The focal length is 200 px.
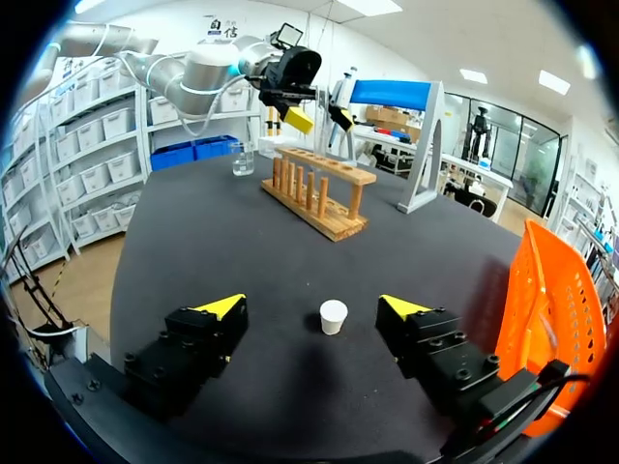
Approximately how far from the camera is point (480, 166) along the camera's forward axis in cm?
141.0

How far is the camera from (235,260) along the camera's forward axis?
0.228 meters

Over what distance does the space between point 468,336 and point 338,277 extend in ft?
0.518

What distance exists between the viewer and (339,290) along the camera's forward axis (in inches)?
7.81

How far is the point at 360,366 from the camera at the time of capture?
0.127m

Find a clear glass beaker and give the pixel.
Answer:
(244,160)

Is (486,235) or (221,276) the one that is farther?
(486,235)

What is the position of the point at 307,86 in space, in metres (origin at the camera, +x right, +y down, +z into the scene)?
(-0.012, -0.244, 0.297)

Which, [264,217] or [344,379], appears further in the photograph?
[264,217]

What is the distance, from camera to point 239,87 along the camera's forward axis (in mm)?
1404

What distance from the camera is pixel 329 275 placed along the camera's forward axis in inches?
8.58

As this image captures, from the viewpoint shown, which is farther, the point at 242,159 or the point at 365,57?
the point at 365,57

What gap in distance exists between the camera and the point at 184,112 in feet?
1.104

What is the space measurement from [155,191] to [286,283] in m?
0.461

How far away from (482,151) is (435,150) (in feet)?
9.647

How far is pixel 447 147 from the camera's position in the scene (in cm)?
460.6

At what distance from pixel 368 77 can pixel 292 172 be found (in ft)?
12.198

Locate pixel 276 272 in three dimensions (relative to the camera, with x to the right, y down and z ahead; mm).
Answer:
(-41, 50, 218)
